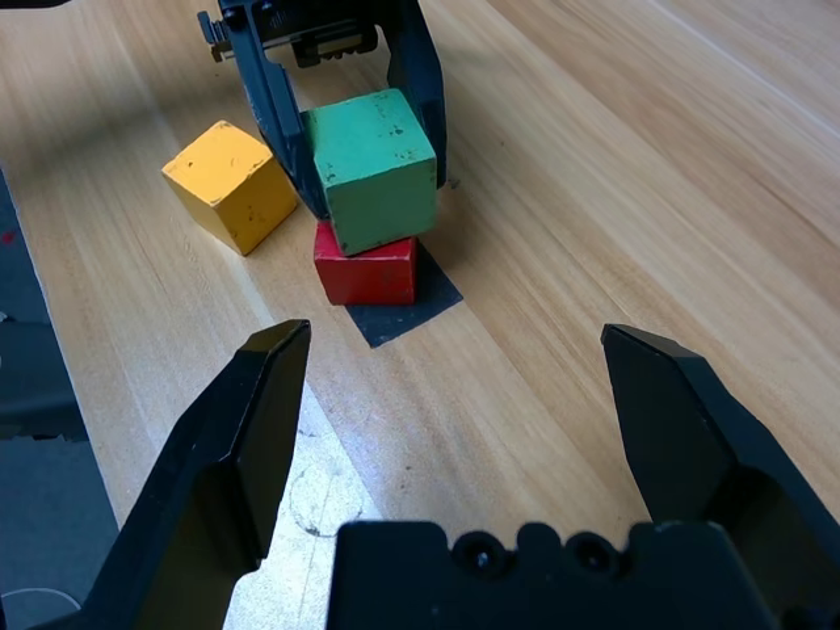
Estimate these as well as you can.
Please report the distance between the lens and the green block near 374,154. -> 18.7 cm.
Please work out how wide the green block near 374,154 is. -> 4.1 cm.
